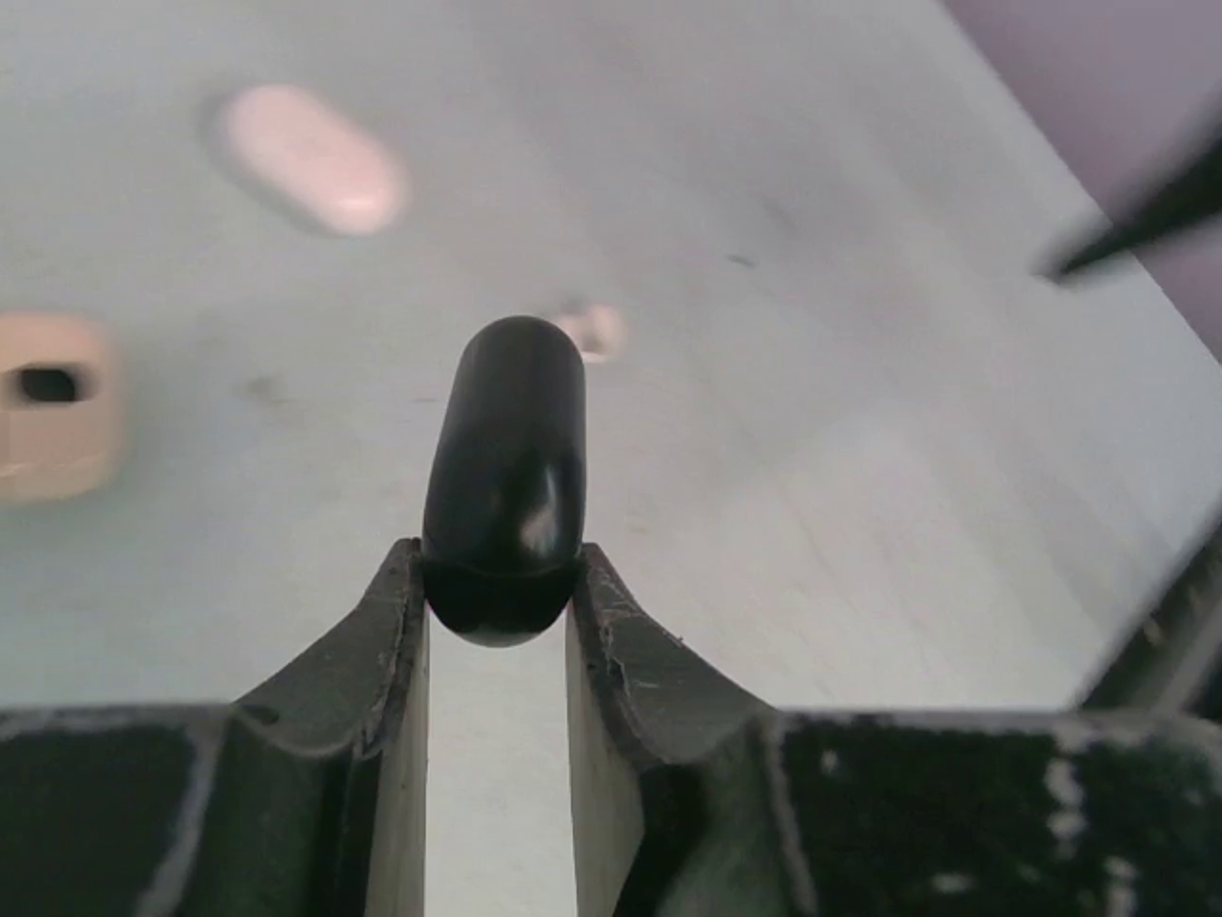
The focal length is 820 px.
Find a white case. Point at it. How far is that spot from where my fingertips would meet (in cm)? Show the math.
Where the fingertips would meet: at (509, 558), depth ≈ 14.9 cm
White case: at (308, 157), depth ≈ 28.3 cm
Forward = object depth - fingertip depth = 28.3 - 14.9 = 13.4 cm
Right of the fingertips ≈ -7.2 cm
Down from the fingertips ≈ -12.3 cm
Straight-line distance = √(forward² + right² + down²) = √(13.4² + (-7.2)² + (-12.3)²) = 19.6 cm
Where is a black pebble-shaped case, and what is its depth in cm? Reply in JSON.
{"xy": [506, 461], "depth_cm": 12.6}
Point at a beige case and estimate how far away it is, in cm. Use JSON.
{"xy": [18, 402], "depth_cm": 21.0}
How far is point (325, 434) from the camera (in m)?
0.268
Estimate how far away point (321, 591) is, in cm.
24.7
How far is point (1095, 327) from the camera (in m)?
0.510
